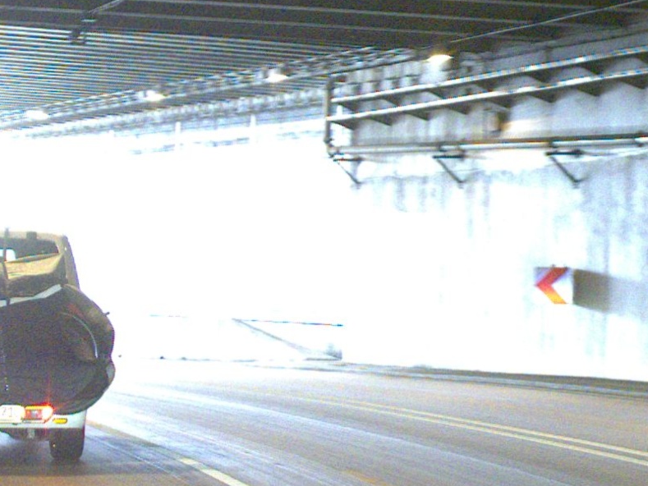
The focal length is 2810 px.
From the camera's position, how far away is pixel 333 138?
171ft

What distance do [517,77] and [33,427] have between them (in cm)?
2130

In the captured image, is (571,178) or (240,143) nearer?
(571,178)

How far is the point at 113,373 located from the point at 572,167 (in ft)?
65.8

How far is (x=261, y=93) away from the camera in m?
55.2

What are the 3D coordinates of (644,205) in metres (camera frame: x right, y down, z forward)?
(4.27, -0.49, 37.41)

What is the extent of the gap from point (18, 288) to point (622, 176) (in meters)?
18.9

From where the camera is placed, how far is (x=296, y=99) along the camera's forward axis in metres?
54.3

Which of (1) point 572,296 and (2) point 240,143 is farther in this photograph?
(2) point 240,143

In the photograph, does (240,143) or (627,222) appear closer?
(627,222)

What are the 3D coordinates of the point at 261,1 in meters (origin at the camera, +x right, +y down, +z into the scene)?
(-0.79, -3.04, 35.75)

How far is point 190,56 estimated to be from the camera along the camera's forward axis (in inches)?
1833

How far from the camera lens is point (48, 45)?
45727mm

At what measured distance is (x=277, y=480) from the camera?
2014cm

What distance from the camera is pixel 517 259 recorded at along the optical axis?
41373 millimetres

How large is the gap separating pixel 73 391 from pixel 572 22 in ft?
57.8

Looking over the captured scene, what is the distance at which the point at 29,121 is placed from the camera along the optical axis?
64.2m

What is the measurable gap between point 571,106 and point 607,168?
5.25ft

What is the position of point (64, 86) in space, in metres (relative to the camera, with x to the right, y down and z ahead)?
(-5.03, -3.00, 54.69)

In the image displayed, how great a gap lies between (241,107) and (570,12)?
2042 centimetres

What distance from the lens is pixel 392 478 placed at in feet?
67.4
